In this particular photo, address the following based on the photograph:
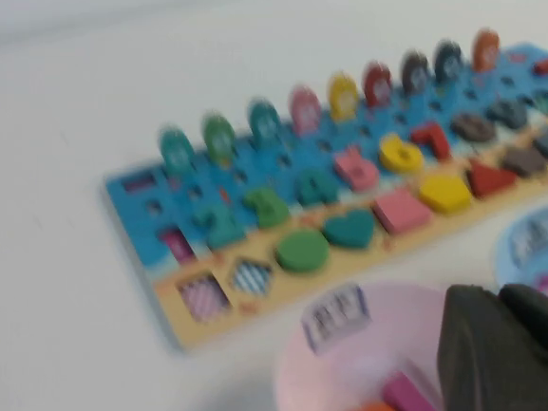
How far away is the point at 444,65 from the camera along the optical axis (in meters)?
0.520

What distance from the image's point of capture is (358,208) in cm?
39.6

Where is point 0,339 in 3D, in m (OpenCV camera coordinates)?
(-0.159, 0.078, 0.339)

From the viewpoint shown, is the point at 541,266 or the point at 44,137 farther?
the point at 44,137

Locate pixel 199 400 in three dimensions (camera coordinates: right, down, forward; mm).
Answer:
(-38, 101, 301)

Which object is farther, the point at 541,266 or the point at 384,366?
the point at 541,266

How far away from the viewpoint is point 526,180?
41.8cm

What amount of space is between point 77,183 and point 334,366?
0.256 metres

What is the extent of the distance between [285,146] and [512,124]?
183mm

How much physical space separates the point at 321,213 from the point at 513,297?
292 mm

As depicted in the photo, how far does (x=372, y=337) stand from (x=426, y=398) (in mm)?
38

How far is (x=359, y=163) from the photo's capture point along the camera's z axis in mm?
431

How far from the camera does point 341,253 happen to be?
0.368 metres

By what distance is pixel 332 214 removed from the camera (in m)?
0.395

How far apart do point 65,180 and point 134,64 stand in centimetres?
19.5

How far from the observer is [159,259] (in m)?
0.373

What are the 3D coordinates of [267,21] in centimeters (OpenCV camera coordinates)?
(-0.8, -21.2, 66.6)

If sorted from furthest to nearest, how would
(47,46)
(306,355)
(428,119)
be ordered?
(47,46) → (428,119) → (306,355)

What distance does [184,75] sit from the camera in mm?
574

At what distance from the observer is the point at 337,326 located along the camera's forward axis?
0.293 m

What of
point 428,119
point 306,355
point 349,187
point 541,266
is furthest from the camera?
point 428,119

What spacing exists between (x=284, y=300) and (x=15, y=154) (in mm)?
278

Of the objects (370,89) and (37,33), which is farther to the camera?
(37,33)
